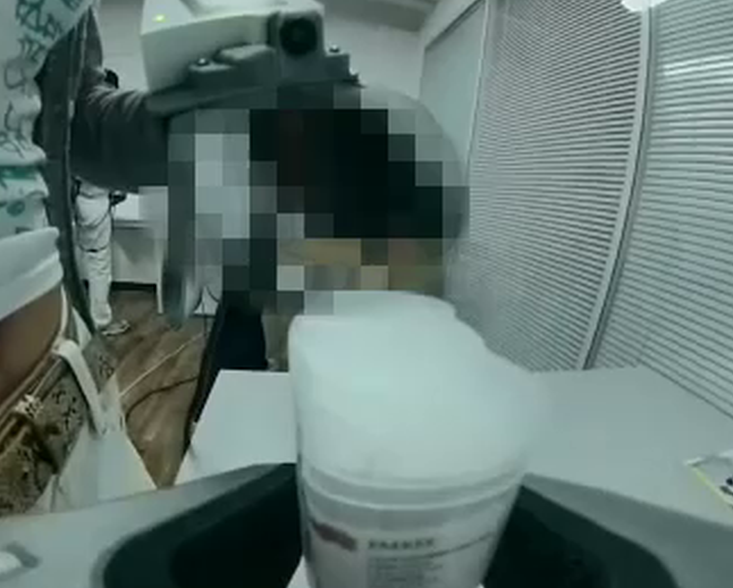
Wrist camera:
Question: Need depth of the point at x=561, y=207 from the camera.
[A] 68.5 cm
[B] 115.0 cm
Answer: [B] 115.0 cm

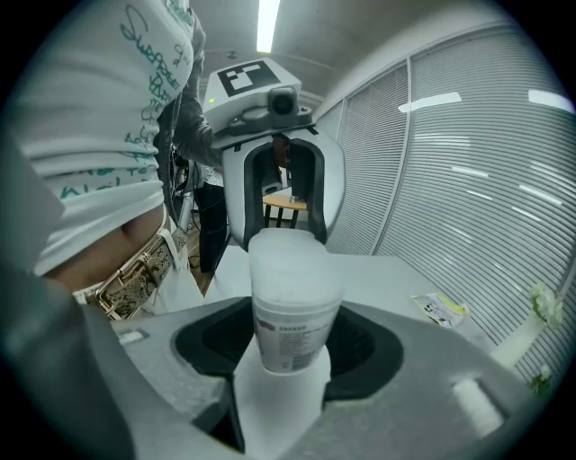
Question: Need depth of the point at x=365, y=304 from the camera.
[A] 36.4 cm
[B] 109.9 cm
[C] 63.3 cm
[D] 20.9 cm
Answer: [A] 36.4 cm

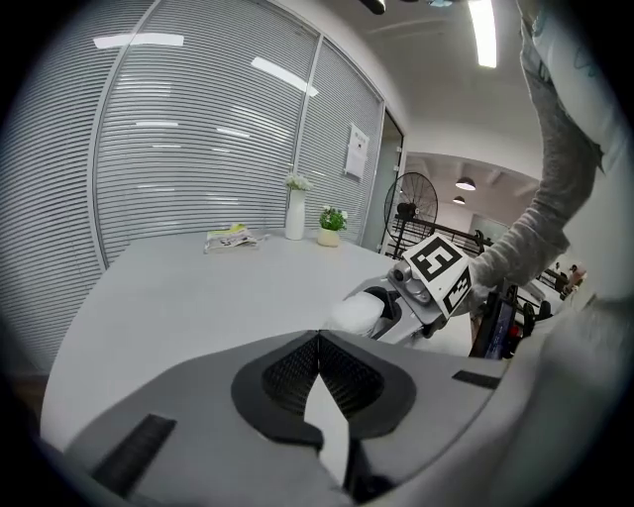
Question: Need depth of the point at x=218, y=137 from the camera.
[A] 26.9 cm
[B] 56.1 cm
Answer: [B] 56.1 cm

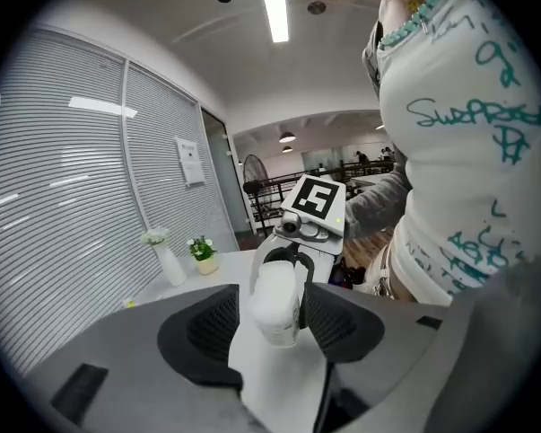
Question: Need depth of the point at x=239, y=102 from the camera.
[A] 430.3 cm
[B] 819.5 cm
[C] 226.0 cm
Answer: [C] 226.0 cm

